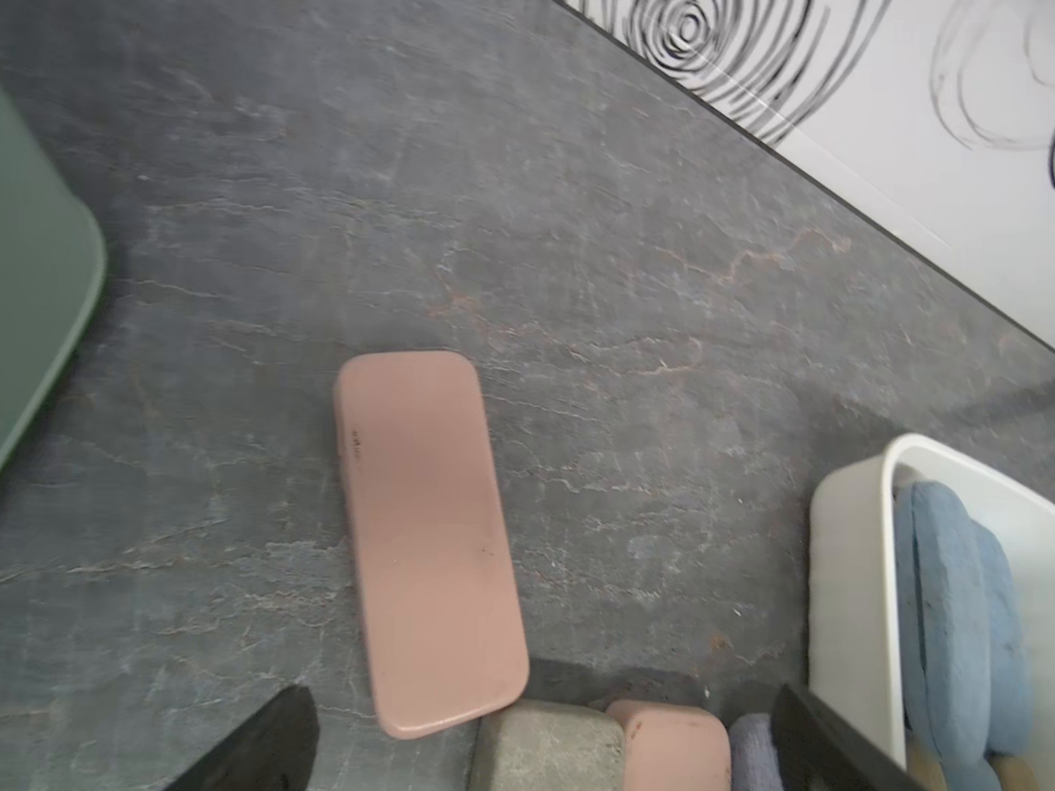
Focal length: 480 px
Looking at the picture, what's the actual width of the tan case @ [430, 541]? Give it in centimeters. Tell me briefly.
roughly 6.8 centimeters

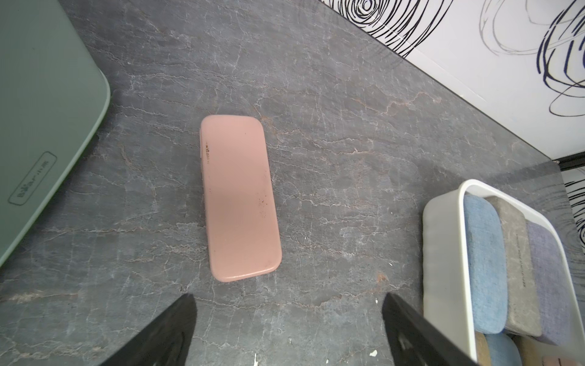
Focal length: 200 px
Looking at the picture, what's the actual width of the pink case @ [240, 210]? Give it in centimeters. Tell me briefly.
roughly 6.8 centimeters

